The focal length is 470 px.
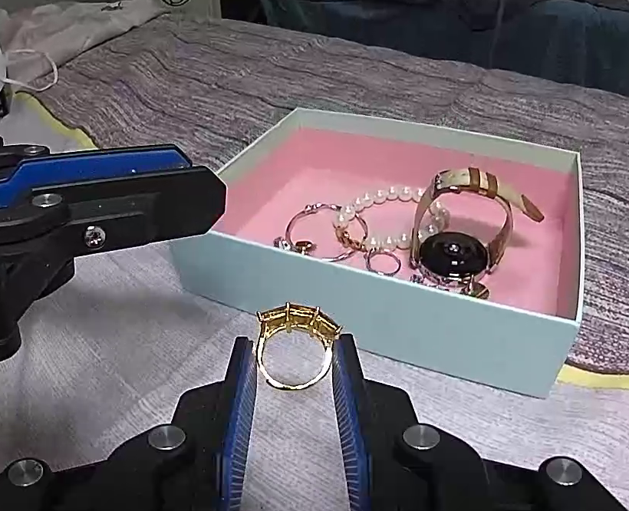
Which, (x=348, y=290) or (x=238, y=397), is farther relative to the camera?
(x=348, y=290)

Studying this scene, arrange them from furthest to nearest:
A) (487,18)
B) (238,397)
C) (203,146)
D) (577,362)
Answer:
1. (487,18)
2. (203,146)
3. (577,362)
4. (238,397)

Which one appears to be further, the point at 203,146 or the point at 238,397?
the point at 203,146

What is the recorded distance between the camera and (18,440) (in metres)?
0.172

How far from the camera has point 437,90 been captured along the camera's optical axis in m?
0.462

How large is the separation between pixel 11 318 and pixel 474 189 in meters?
0.203

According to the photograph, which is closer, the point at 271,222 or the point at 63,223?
the point at 63,223

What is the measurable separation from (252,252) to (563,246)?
17.9 cm

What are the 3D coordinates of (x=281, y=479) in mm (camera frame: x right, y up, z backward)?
(-12, -86, -167)

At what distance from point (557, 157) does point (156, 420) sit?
264mm

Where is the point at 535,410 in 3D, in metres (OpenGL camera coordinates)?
(0.095, -0.068, -0.179)

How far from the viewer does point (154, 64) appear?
1.690ft

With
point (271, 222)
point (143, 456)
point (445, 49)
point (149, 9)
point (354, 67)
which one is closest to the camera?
point (143, 456)

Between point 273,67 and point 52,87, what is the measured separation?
280mm

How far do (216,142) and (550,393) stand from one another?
31.7cm

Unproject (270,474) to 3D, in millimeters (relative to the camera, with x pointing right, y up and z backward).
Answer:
(-16, -85, -168)

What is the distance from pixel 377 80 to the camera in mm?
482

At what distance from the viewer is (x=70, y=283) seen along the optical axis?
24.6cm

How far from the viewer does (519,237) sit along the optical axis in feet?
0.884

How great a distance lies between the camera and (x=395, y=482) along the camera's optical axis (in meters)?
0.073

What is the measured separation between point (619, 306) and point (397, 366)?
13.1 cm

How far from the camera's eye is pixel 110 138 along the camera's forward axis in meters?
0.389

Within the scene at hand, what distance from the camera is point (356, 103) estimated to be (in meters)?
0.439
